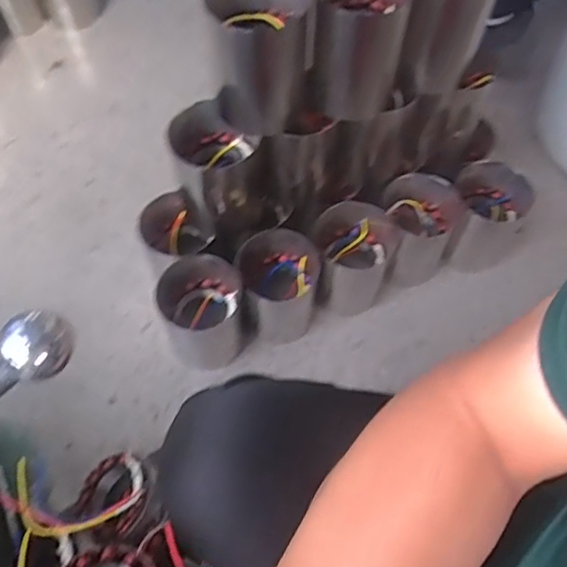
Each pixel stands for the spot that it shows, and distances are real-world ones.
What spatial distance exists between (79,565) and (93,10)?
3.886 ft

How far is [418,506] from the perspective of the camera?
1.065 feet

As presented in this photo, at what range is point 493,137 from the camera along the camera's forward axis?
3.259 feet

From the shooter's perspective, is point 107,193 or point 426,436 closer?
point 426,436

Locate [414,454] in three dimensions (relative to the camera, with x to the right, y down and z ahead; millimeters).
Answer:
(77, 100, 343)

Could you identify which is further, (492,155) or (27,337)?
(492,155)

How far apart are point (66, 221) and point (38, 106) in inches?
16.51

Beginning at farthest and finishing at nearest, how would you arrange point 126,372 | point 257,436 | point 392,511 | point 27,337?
point 126,372, point 257,436, point 392,511, point 27,337

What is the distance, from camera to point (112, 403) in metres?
0.898

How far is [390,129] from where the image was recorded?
2.780 feet

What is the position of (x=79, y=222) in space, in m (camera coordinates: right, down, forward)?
(-0.392, -0.118, 1.124)

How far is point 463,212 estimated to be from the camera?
3.164ft

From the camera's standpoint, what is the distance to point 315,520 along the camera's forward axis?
13.31 inches

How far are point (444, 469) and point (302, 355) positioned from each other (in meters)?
0.626

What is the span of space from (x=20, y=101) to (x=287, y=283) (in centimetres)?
82.7

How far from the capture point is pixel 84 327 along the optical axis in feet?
3.120

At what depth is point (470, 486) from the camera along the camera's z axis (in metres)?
0.332

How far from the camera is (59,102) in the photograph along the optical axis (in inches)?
54.54

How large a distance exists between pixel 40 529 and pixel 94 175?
692 mm

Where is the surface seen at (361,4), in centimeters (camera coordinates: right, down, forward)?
(9.8, -35.0, 73.5)

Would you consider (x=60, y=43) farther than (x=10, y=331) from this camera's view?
Yes

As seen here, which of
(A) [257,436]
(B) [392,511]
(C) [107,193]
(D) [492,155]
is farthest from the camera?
(C) [107,193]

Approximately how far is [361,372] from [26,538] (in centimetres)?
54.1
